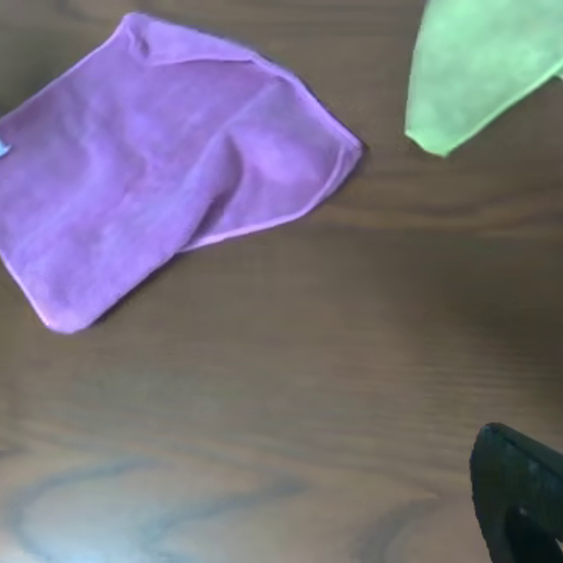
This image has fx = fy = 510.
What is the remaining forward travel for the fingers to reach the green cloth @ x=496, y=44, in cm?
36.1 centimeters.
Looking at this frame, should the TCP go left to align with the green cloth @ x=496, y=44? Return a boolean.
False
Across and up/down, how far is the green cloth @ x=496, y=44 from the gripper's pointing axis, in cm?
Right: 21.3 centimeters and up: 7.5 centimeters.
